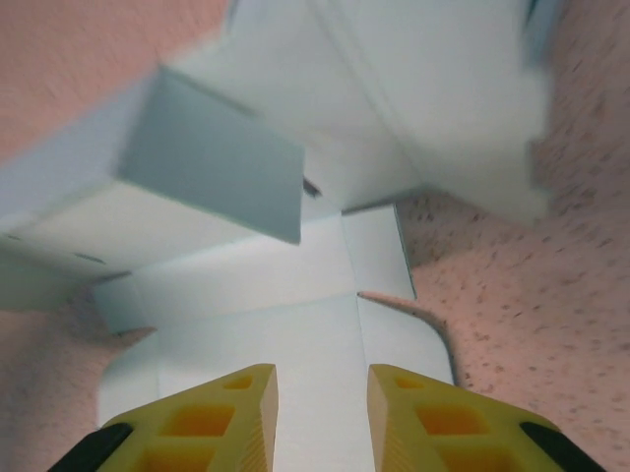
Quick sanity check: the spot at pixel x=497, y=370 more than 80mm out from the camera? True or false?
true
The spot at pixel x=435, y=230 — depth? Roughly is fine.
170mm
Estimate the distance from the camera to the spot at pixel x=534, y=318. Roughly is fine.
146mm
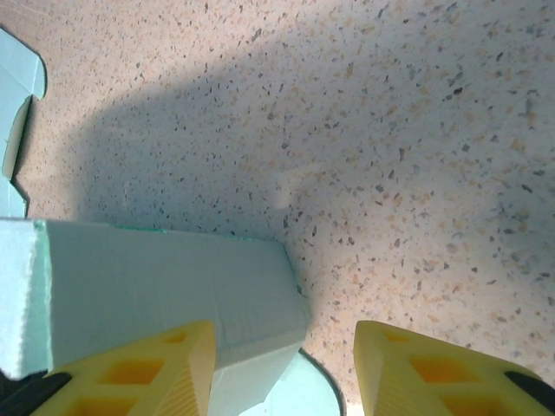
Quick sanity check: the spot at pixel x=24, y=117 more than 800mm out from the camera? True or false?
false
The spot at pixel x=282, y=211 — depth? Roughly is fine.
163mm
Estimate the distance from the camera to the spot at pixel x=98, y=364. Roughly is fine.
68mm
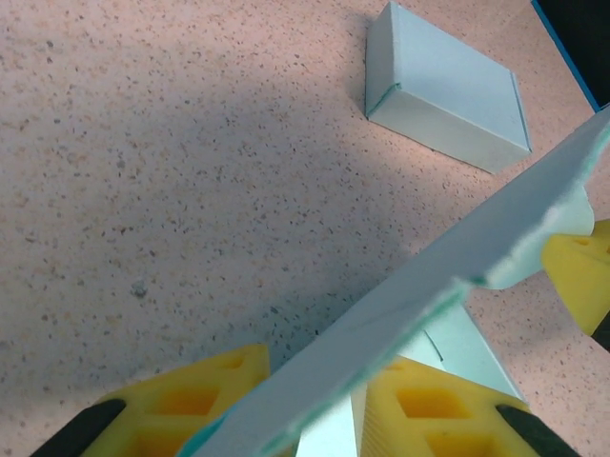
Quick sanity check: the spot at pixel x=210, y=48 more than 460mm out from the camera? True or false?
false
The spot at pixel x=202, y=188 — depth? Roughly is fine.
221mm
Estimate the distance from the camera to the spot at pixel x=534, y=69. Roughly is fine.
506mm
